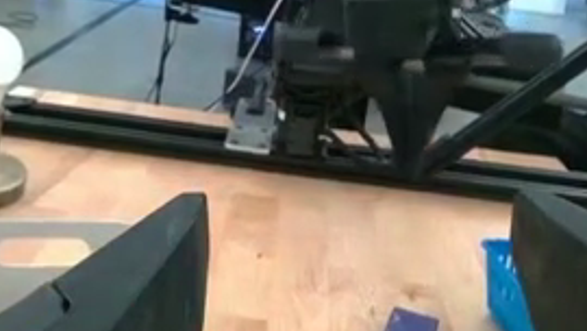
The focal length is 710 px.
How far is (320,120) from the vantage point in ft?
2.598

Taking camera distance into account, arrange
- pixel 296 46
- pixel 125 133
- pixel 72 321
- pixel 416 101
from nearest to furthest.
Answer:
pixel 72 321, pixel 416 101, pixel 296 46, pixel 125 133

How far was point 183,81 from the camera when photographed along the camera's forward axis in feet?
12.092

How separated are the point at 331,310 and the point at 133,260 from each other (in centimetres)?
48.5

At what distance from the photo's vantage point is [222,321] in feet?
1.719

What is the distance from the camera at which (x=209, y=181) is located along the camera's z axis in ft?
2.447

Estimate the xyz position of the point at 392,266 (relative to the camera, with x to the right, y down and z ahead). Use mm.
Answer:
(87, 88, 633)

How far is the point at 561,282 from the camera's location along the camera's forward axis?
0.091m

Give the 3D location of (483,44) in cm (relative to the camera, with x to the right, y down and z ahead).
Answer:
(11.5, -7.3, 42.0)

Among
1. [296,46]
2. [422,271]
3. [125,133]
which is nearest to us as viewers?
[422,271]

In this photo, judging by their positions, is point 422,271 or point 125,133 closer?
point 422,271

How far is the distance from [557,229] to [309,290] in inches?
19.45

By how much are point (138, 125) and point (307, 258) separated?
1.035 feet

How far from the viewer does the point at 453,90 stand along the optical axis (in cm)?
44.5

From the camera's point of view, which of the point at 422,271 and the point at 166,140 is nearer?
the point at 422,271

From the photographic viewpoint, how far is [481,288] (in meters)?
0.617

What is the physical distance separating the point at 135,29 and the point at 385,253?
446.6cm

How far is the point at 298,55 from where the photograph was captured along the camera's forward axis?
73.3 centimetres

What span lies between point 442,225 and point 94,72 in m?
3.382

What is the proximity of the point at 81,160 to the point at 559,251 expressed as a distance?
0.715 meters

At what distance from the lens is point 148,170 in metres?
0.756

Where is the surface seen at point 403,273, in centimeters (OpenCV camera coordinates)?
(9.5, 9.2, 62.3)
